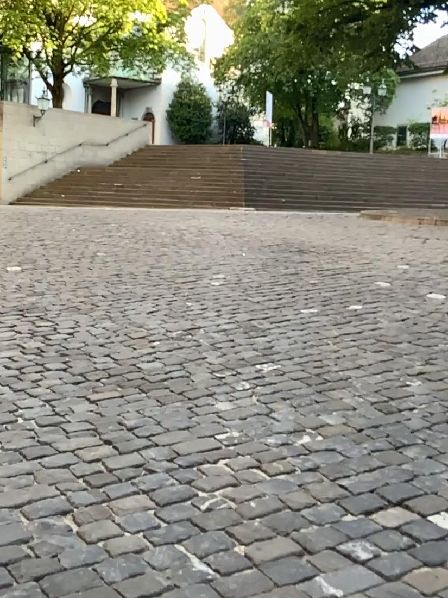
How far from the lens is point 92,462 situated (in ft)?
11.6

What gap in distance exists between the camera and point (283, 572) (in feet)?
9.03

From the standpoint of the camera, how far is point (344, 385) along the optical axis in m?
4.71

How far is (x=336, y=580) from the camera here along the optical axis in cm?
272

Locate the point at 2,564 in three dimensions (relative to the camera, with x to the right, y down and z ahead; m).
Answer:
(-0.69, 0.82, 2.70)

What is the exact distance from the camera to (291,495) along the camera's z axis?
10.9 feet

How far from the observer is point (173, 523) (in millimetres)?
3051

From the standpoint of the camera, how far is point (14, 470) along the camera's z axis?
3.42m

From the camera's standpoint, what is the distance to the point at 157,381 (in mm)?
4667

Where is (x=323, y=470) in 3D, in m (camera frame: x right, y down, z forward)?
(0.41, 0.70, 3.57)

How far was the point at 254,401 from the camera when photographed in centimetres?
440
